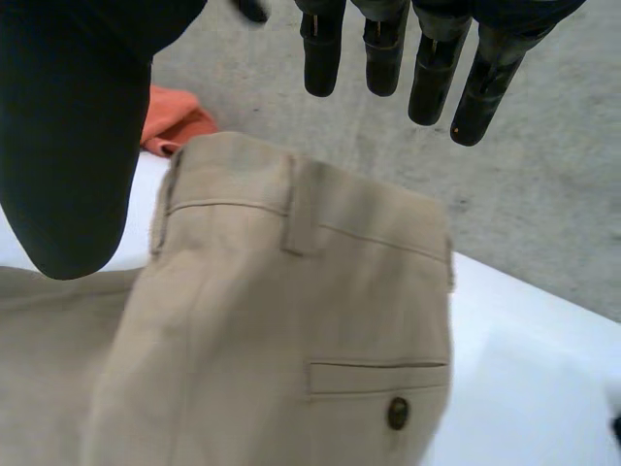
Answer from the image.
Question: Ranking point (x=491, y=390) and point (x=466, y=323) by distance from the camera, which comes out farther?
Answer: That's point (x=466, y=323).

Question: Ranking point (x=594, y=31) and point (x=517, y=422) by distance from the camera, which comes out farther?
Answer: That's point (x=594, y=31).

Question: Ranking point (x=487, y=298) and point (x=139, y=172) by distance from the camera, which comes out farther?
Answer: That's point (x=139, y=172).

